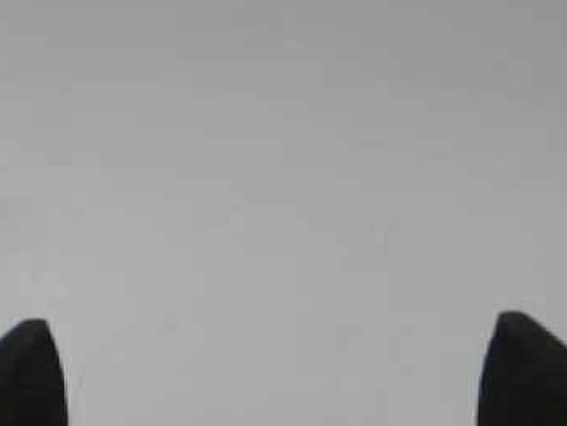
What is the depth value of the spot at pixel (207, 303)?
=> 327 mm
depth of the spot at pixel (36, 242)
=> 333 mm
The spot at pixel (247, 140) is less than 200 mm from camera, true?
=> no
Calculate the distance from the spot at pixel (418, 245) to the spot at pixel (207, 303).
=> 93 mm
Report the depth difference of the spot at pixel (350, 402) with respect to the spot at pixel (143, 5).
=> -72 mm
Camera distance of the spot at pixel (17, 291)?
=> 324 mm
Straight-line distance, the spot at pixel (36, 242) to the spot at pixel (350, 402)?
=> 143 mm
